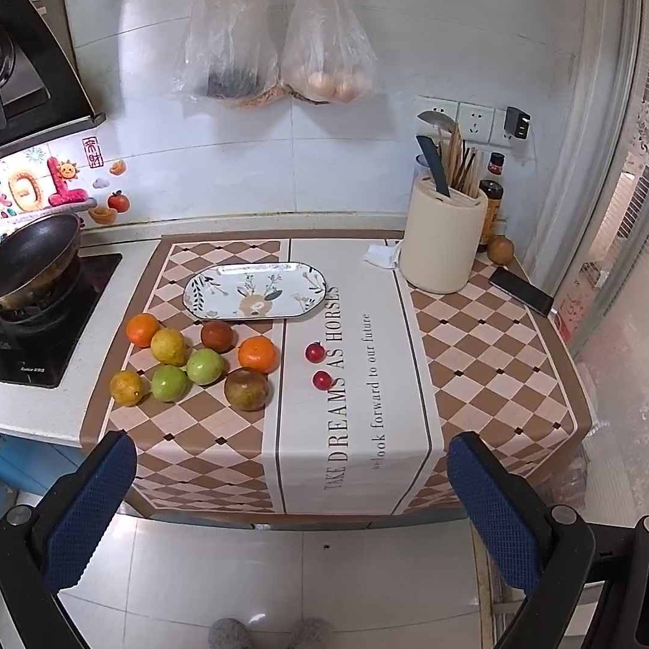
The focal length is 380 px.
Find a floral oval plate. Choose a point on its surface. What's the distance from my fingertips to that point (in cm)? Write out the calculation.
Where the fingertips would meet: pixel (294, 430), depth ≈ 12.9 cm
Floral oval plate: pixel (241, 291), depth ≈ 74.4 cm
Ahead = object depth - fingertip depth = 74.4 - 12.9 = 61.5 cm
Right of the fingertips ≈ -10.1 cm
Down from the fingertips ≈ -10.8 cm
Total distance = sqrt(ahead^2 + right^2 + down^2) = sqrt(61.5^2 + (-10.1)^2 + (-10.8)^2) = 63.3 cm
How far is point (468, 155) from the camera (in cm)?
57.0
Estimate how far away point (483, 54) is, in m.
0.541
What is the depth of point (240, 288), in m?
0.750
